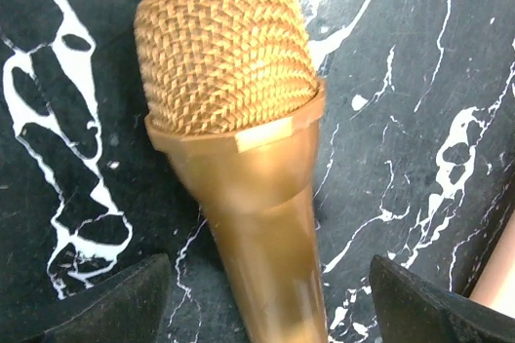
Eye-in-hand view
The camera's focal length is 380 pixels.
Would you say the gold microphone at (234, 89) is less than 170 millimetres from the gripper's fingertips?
yes
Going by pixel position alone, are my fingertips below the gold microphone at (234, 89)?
yes
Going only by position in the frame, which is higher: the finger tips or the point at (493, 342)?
the finger tips
